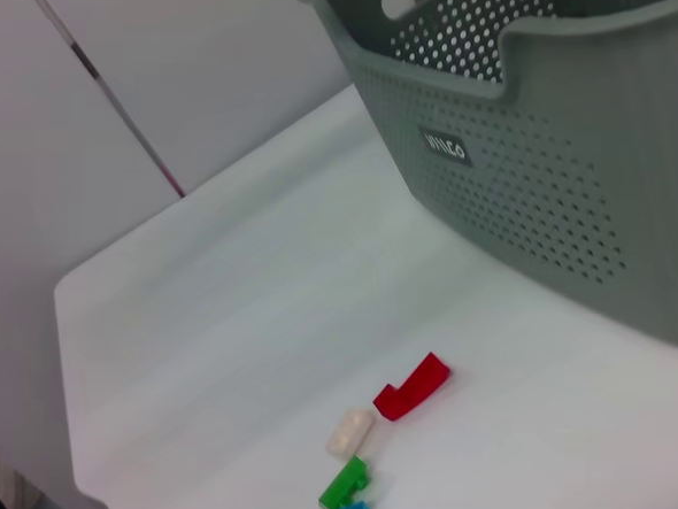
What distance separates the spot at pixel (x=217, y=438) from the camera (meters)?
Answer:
approx. 0.489 meters
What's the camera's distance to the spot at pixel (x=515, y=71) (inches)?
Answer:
approx. 12.2 inches
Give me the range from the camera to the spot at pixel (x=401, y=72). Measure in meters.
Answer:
approx. 0.410 meters
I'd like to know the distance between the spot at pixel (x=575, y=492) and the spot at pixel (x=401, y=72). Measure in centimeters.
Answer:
approx. 24.6 centimeters
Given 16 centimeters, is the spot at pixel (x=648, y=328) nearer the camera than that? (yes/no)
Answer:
no
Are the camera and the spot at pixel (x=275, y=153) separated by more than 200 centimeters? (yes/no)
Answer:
no
